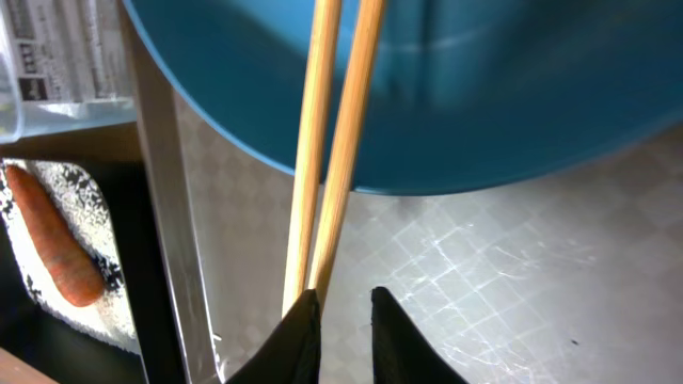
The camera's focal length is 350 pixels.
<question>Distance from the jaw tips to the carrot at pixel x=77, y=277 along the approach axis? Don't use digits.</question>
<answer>Fourteen centimetres</answer>
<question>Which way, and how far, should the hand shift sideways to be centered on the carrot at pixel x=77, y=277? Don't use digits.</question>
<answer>Twenty centimetres to the left</answer>
